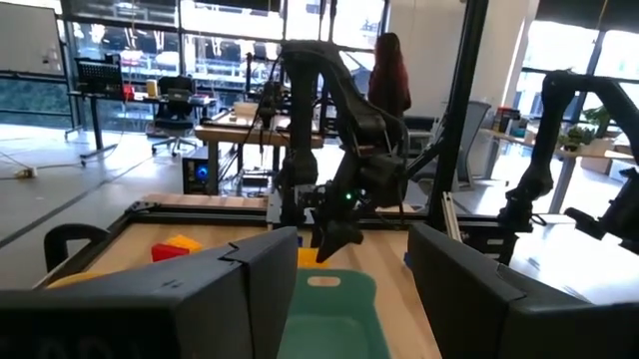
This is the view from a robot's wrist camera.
Question: How far does the TCP still need to travel forward to reach the level of the lighter teal tray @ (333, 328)? Round it. Write numbers in words.
Answer: twenty-six centimetres

Question: In the picture from the camera on the wrist, what's the up/down difference between the lighter teal tray and the gripper's direction line? Round it. Write numbers in words.
Answer: down thirty centimetres

